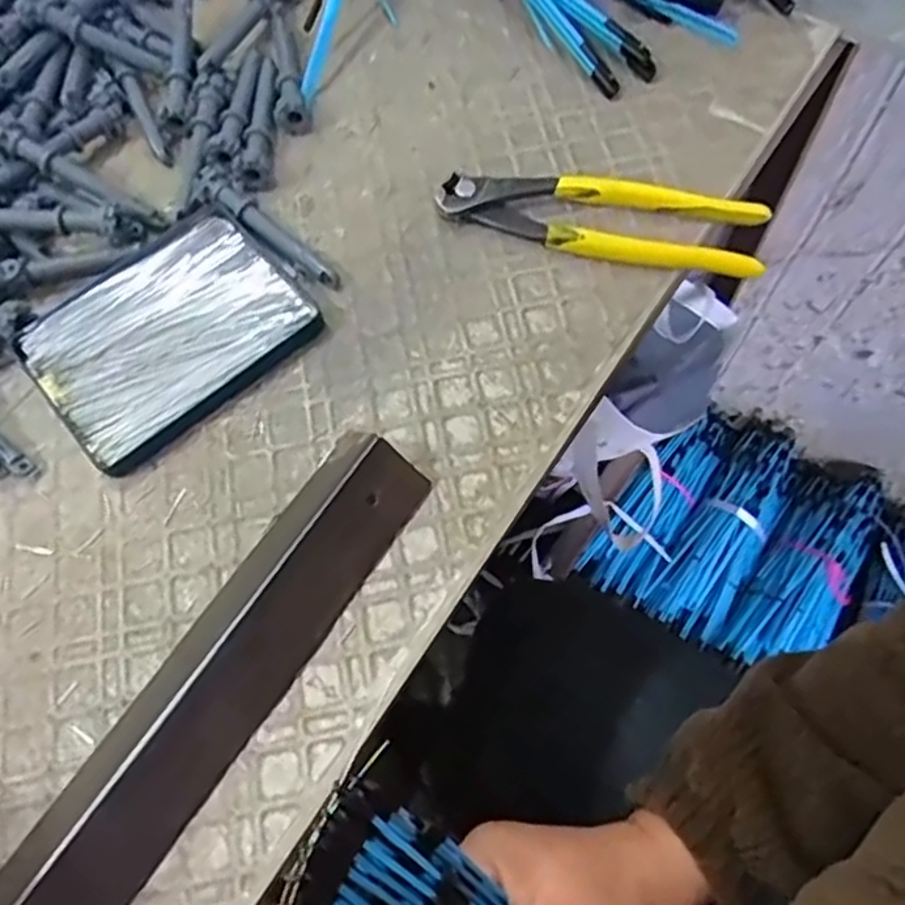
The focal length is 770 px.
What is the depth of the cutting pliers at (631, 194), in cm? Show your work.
Edge pixels: (444, 182), (764, 223)
Actual span across the view ≈ 16.2 cm
Span in pixels = √((764 - 444)² + (223 - 182)²) = 323 px
Depth = focal length · actual span / span in pixels = 770 · 16.2 / 323 = 38.6 cm
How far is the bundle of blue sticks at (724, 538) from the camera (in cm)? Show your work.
Edge pixels: (787, 440), (665, 623)
Actual span across the view ≈ 29.5 cm
Span in pixels = √((787 - 665)² + (623 - 440)²) = 220 px
Depth = focal length · actual span / span in pixels = 770 · 29.5 / 220 = 103.2 cm
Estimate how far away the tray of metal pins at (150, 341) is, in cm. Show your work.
Edge pixels: (57, 415), (273, 256)
Actual span across the view ≈ 13.2 cm
Span in pixels = √((273 - 57)² + (415 - 256)²) = 268 px
Depth = focal length · actual span / span in pixels = 770 · 13.2 / 268 = 37.9 cm
